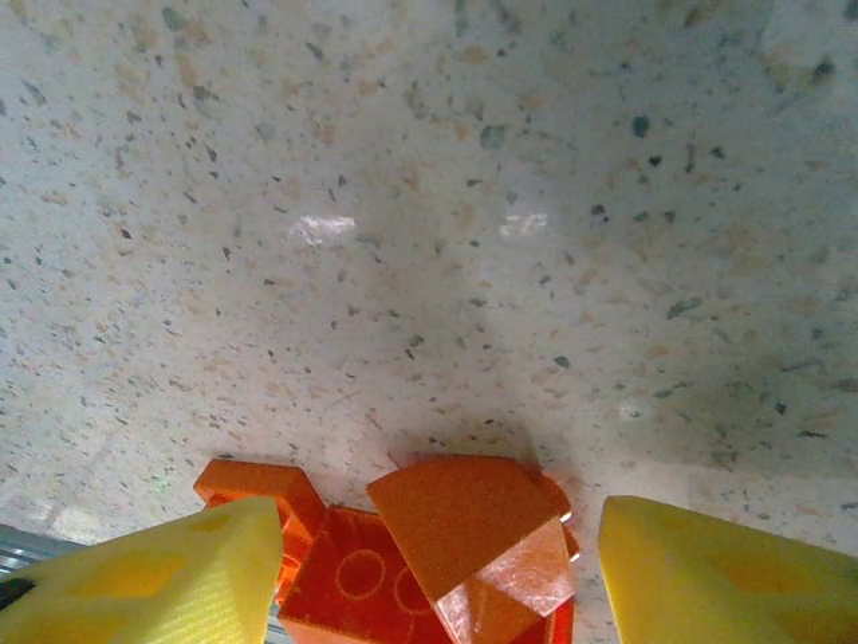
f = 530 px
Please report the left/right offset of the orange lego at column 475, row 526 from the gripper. 0.7 cm to the right or so.
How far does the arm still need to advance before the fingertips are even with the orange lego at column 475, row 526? 0.5 cm or so.
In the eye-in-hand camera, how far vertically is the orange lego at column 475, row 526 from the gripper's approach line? 0.7 cm down in the wrist view.
